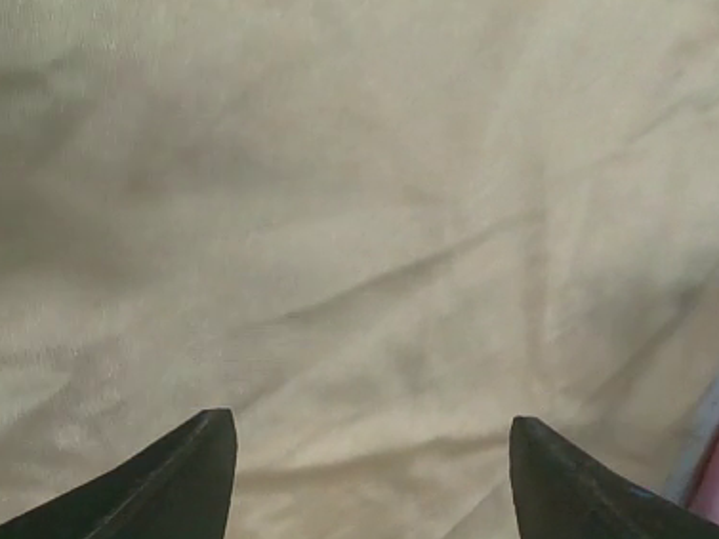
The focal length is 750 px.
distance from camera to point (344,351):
222 millimeters
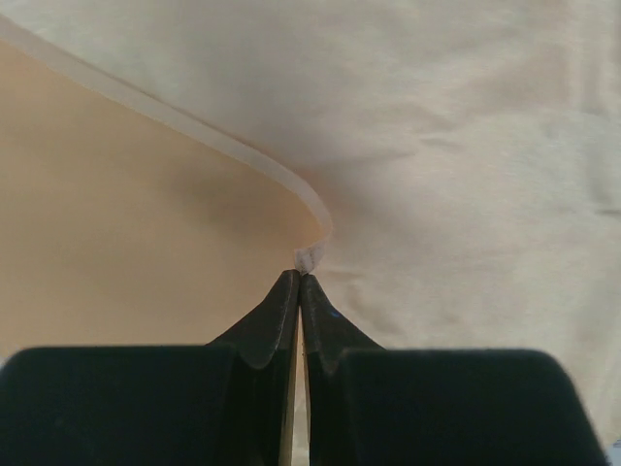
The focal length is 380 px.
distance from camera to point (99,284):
171 millimeters
